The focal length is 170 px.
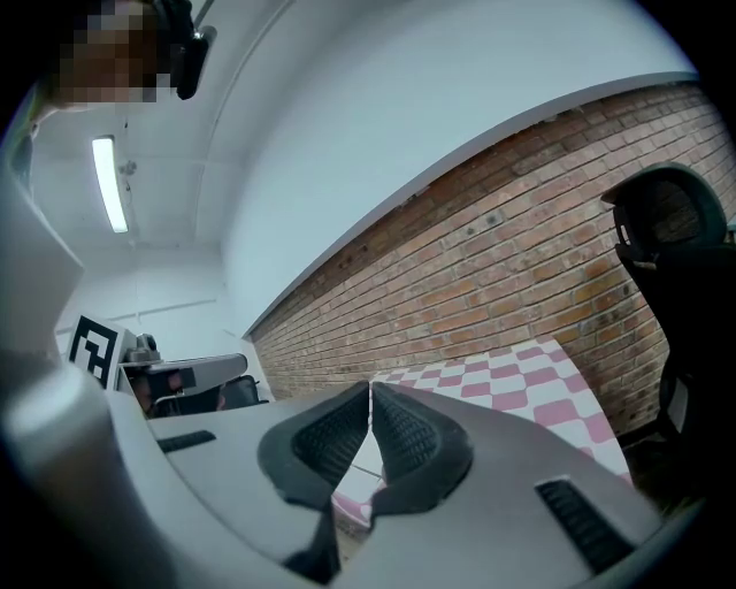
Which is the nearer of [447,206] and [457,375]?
[457,375]

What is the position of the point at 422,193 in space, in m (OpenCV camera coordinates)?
(0.210, -0.402, 0.633)

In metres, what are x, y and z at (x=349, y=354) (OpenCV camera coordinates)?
(-0.130, 0.371, 1.005)

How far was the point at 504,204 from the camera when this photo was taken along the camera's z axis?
471mm

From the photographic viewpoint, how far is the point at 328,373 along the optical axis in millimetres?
1163

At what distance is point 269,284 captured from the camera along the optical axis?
1.223 metres

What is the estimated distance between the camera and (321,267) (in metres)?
1.044

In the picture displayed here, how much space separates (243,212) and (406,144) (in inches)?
69.43

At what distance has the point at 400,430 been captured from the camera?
0.072 meters

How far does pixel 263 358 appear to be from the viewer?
201.3 centimetres

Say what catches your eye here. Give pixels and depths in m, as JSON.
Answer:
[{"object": "checked cloth", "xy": [518, 373], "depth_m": 0.365}]

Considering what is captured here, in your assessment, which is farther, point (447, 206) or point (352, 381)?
point (352, 381)

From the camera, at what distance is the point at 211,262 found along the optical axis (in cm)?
222.3

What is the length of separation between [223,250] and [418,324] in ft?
9.552

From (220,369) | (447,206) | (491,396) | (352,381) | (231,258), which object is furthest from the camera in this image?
(231,258)

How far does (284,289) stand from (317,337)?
1.323 ft

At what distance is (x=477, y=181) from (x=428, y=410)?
0.728 m

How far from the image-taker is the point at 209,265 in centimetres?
220.5
